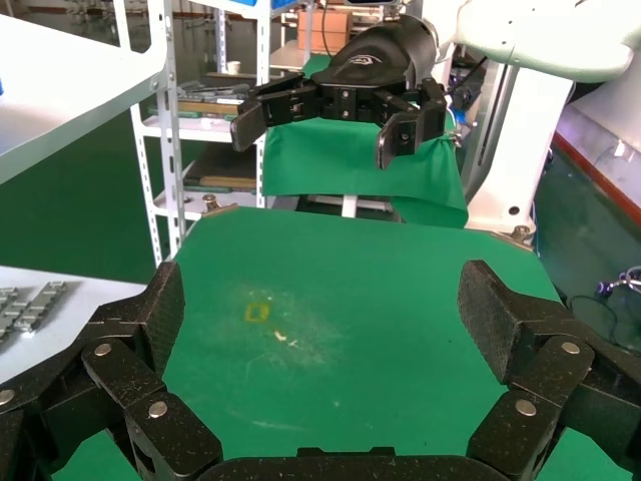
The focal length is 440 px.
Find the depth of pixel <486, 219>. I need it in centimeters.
around 187.9 centimeters
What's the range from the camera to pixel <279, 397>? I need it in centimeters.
around 47.0 centimeters
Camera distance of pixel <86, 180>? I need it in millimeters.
around 2330 millimeters
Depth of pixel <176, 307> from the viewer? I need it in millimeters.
around 141 millimeters
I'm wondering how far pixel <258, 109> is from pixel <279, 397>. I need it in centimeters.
around 30.7 centimeters
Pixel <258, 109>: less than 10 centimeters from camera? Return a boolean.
false
